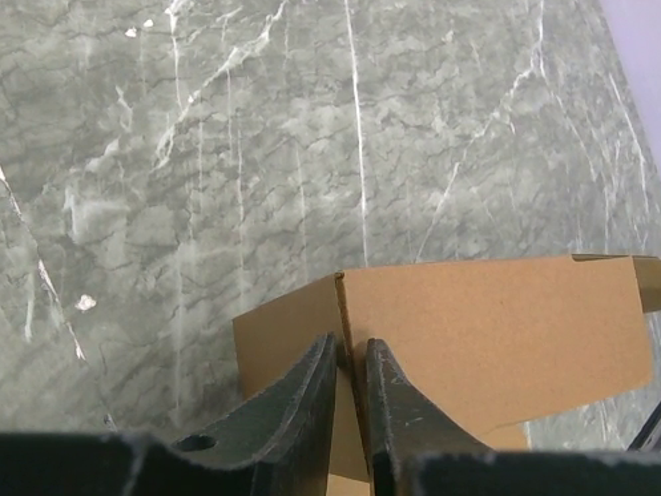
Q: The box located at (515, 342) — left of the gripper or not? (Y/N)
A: N
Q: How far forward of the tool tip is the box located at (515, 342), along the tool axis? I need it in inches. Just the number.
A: 0.8
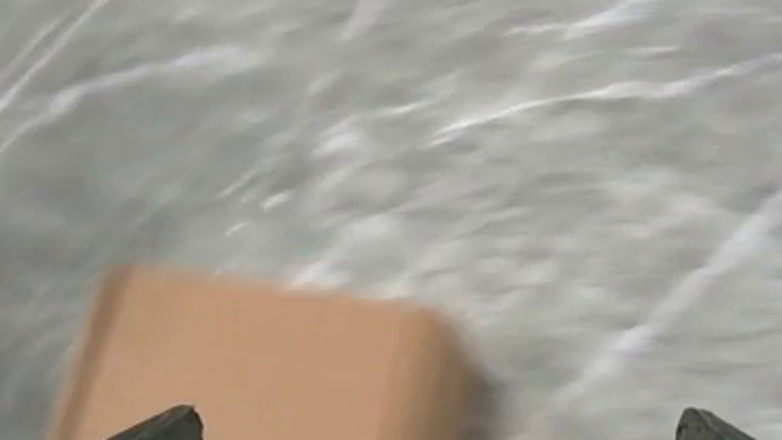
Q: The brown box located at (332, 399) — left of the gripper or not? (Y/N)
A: Y
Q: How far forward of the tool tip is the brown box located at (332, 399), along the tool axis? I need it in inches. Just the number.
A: 2.0
